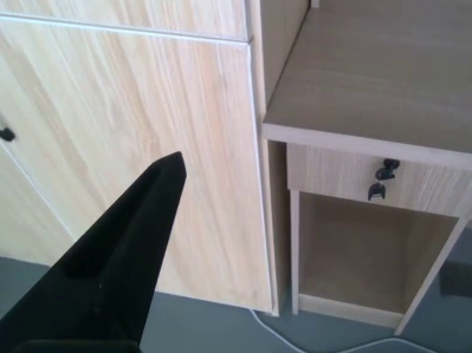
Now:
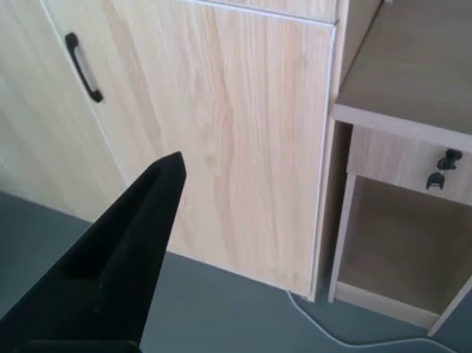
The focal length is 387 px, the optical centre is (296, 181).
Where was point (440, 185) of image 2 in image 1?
[382, 195]
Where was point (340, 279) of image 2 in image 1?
[301, 291]
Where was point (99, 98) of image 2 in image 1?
[10, 136]
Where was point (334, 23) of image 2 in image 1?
[247, 41]
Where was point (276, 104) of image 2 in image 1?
[202, 128]
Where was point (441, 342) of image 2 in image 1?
[409, 340]
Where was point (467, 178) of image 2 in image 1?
[408, 186]
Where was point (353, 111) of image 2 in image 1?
[284, 129]
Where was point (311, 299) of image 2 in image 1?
[275, 314]
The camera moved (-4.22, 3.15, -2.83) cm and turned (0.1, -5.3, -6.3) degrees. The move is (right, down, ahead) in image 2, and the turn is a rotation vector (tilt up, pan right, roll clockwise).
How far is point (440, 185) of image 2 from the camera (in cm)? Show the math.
Same point in image 1: (382, 195)
Lens distortion: small
Corrected for the turn = (382, 195) rotated by (-0.1, 5.3, 6.3) degrees = (418, 208)
Parallax in y = 208 − 185 = 23 px
Pixels from centre = 208 − 181 = 27 px
Depth = (focal length × move down − pixels from centre × move ahead) / parallax = (387 × 3.15 − 27 × (-2.83)) / 23 = (1219.05 − (-76.41)) / 23 = 1295.46 / 23 = 56.3 cm
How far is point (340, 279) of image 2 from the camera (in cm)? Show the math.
Same point in image 1: (301, 291)
Lens distortion: small
Corrected for the turn = (301, 291) rotated by (-0.1, 5.3, 6.3) degrees = (325, 294)
Parallax in x = 325 − 340 = -15 px
Pixels from centre = 325 − 296 = 29 px
Depth = (focal length × move right − pixels from centre × move ahead) / parallax = (387 × (-4.22) − 29 × (-2.83)) / (-15) = (-1633.14 − (-82.07)) / (-15) = -1551.07 / (-15) = 103.4 cm
